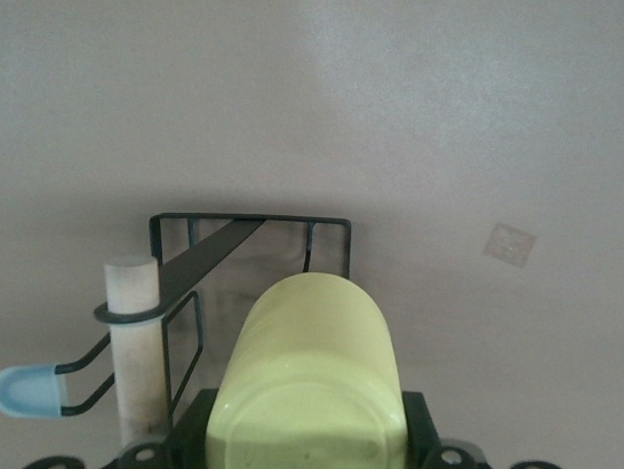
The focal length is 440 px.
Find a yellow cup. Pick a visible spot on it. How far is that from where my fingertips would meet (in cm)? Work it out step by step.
Where the fingertips would meet: at (314, 412), depth ≈ 16.4 cm
Yellow cup: at (306, 432), depth ≈ 11.9 cm
Forward = object depth - fingertip depth = 11.9 - 16.4 = -4.5 cm
Right of the fingertips ≈ 0.1 cm
Down from the fingertips ≈ -1.1 cm
Straight-line distance = √(forward² + right² + down²) = √((-4.5)² + 0.1² + (-1.1)²) = 4.6 cm
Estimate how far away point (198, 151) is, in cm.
28.6
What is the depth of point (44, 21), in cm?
27.0
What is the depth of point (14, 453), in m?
0.34
